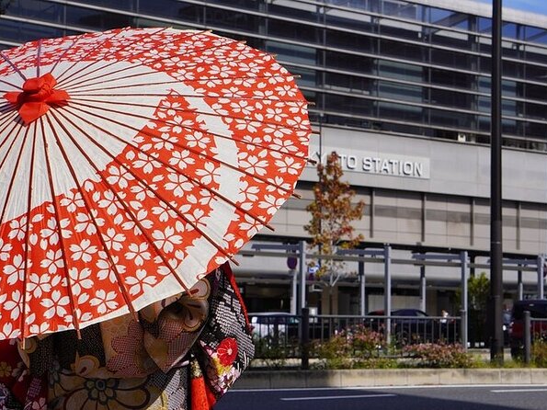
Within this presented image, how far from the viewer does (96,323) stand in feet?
11.2

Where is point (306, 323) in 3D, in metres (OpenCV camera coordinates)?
(0.56, 2.01, 18.69)

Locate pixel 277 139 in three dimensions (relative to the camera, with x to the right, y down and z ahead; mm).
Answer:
(13, -237, 3961)

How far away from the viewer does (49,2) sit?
181 feet

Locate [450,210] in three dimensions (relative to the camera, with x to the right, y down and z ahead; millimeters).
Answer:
(11044, 372, 68542)

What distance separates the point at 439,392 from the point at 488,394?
0.74m

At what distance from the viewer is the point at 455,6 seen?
68.5m

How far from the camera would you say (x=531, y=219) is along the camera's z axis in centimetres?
7203

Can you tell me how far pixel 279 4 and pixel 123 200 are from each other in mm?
60465

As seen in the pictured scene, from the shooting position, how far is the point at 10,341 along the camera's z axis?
3722 millimetres

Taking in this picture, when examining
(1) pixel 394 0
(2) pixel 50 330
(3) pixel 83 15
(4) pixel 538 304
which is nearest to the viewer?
(2) pixel 50 330

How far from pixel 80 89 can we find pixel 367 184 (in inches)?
2408

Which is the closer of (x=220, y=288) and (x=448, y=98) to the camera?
(x=220, y=288)

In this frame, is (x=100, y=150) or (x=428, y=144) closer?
(x=100, y=150)

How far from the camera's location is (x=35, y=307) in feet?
11.0

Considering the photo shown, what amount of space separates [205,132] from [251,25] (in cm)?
5877

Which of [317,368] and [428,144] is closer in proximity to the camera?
[317,368]

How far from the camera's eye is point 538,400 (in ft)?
49.1

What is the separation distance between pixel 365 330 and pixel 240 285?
37387mm

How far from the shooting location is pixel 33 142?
141 inches

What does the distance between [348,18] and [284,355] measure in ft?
161

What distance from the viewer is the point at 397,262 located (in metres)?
28.8

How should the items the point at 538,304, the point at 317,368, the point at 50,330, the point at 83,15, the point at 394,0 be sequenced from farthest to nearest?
the point at 394,0
the point at 83,15
the point at 538,304
the point at 317,368
the point at 50,330
